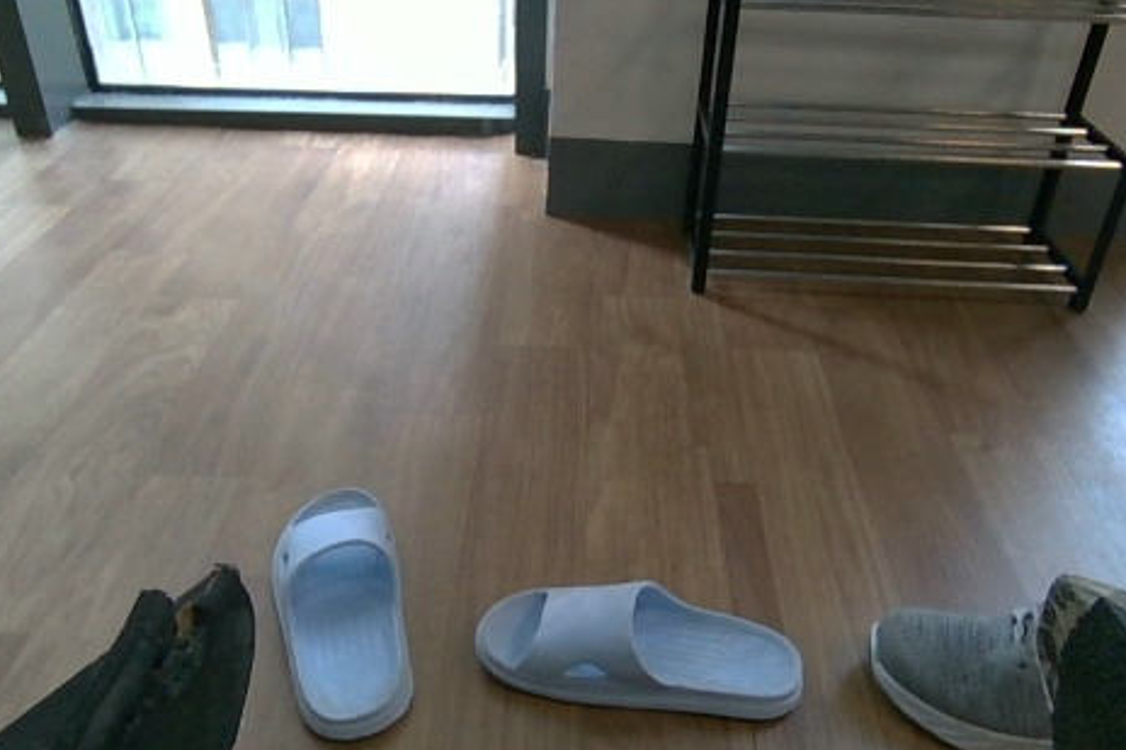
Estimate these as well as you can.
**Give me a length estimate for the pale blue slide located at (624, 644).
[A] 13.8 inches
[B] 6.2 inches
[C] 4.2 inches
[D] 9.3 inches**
D

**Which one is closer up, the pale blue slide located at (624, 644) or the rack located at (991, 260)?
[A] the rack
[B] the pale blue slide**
B

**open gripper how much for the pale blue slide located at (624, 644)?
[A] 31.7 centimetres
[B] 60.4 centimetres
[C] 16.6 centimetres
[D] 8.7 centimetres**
D

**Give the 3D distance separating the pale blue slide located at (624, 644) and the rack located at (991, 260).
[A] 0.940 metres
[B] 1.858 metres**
A

